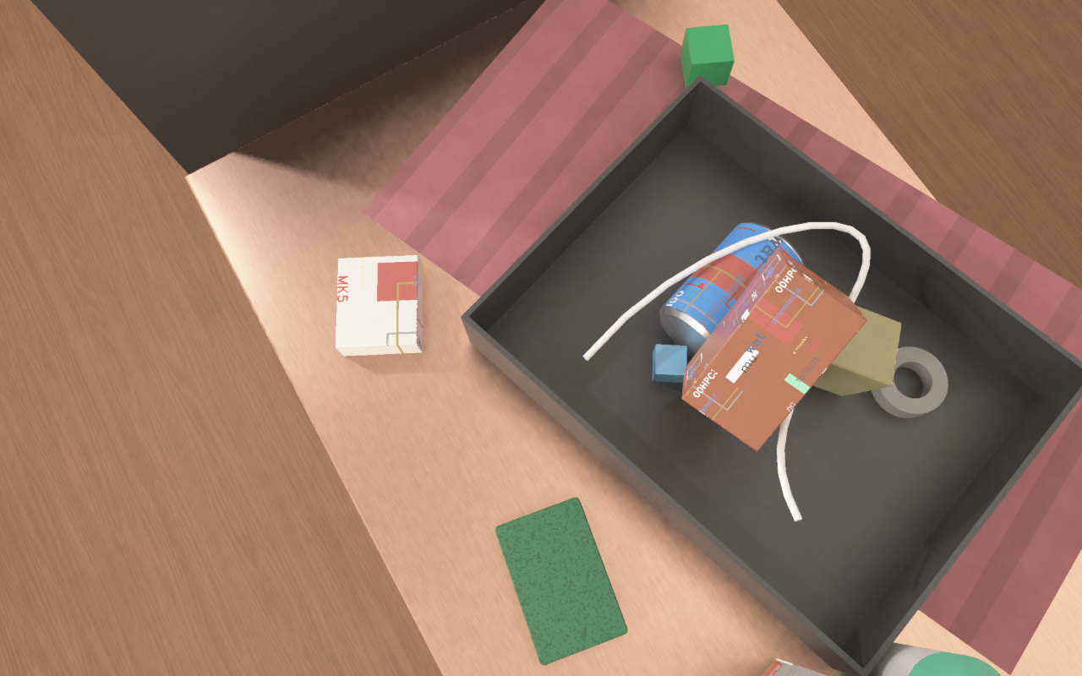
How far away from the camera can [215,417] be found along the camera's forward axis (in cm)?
140.3

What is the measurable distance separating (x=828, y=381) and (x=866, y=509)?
0.111 metres

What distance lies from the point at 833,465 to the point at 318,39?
63.1 centimetres

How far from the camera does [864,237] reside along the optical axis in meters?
0.663

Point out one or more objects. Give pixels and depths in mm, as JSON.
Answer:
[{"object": "block", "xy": [707, 54], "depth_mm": 782}]

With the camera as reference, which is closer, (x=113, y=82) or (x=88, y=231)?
(x=113, y=82)

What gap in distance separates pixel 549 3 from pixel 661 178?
22.2 cm

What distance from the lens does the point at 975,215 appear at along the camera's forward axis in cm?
147.5

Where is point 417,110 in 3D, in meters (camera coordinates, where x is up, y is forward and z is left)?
(0.221, 0.819, 0.120)

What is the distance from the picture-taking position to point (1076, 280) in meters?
1.437

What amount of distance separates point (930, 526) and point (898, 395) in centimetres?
10.9

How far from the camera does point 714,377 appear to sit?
595mm

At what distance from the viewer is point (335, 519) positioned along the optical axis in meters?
1.352

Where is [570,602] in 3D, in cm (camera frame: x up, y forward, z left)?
(-20.5, 65.5, -2.3)

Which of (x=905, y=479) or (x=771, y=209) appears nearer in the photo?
(x=905, y=479)

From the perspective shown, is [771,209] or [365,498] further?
[771,209]

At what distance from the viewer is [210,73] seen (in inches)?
31.50

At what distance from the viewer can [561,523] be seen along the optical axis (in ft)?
2.206
